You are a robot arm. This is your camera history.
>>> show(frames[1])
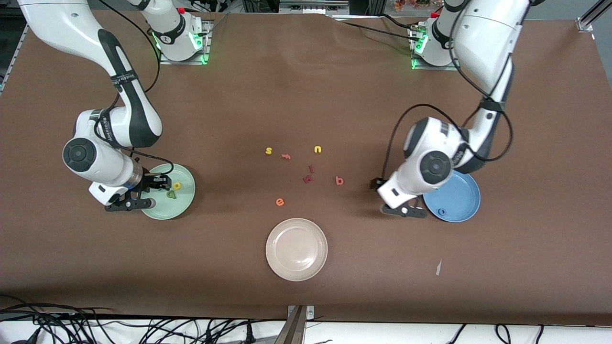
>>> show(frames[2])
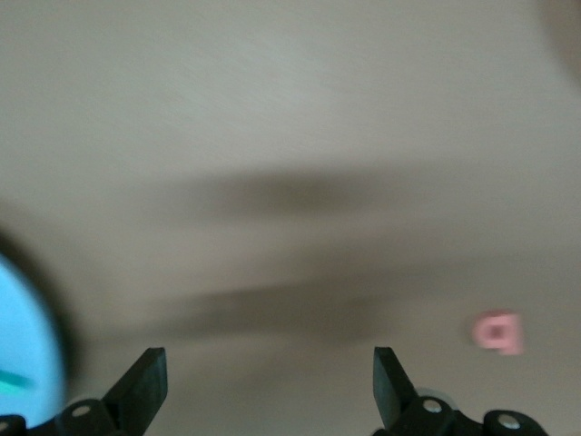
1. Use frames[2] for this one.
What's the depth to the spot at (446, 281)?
Approximately 23.8 centimeters
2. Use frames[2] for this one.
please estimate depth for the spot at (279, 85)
Approximately 20.7 centimeters
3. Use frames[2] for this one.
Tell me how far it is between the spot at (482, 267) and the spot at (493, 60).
Approximately 13.1 centimeters
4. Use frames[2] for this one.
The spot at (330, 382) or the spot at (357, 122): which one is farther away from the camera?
The spot at (330, 382)
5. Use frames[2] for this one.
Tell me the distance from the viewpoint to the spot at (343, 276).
Approximately 23.3 centimeters
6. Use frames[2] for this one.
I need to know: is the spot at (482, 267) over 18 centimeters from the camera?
Yep
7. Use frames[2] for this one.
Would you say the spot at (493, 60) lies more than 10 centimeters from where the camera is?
Yep
